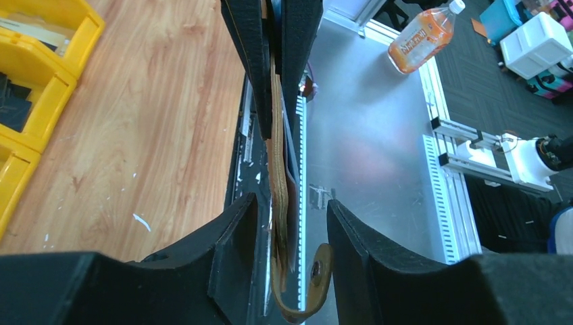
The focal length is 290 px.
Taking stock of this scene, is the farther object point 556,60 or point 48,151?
point 556,60

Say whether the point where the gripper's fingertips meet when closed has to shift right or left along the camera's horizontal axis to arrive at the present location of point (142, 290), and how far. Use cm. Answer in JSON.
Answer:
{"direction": "left", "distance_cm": 2.1}

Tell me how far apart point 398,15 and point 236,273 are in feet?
9.259

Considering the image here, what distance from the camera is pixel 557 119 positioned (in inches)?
132.33

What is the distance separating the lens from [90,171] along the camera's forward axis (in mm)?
405

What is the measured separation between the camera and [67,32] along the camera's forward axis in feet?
1.505

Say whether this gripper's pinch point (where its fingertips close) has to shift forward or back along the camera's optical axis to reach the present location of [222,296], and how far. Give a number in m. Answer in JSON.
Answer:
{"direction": "back", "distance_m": 0.073}

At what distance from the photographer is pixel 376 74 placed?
2.523 feet

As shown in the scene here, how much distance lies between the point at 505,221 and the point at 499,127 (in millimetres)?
2335

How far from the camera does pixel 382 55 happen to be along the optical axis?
2.674ft

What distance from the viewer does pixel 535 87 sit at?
3360mm

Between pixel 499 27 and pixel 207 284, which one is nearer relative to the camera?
pixel 207 284

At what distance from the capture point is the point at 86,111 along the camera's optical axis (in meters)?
0.433

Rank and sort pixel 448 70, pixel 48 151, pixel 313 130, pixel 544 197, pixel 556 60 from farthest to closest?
1. pixel 556 60
2. pixel 448 70
3. pixel 544 197
4. pixel 313 130
5. pixel 48 151

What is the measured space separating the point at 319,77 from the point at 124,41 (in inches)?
15.50

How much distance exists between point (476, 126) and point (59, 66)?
2906 mm

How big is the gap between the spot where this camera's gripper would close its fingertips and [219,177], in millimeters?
352

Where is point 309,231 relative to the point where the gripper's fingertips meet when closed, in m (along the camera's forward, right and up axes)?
(0.361, 0.032, -0.097)

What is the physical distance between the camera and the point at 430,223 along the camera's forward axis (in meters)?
0.643

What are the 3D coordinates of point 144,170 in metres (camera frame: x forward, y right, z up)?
(0.436, -0.220, -0.007)

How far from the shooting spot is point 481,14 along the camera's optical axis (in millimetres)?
3559

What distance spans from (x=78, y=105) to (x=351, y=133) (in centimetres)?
49.8

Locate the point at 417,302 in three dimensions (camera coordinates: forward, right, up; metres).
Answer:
(0.046, 0.020, -0.022)

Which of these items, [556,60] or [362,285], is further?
[556,60]

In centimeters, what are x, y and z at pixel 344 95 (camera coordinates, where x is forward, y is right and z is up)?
(68.4, 12.3, 16.3)

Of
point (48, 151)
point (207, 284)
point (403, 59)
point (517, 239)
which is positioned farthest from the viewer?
point (517, 239)

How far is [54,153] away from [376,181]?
55.5 centimetres
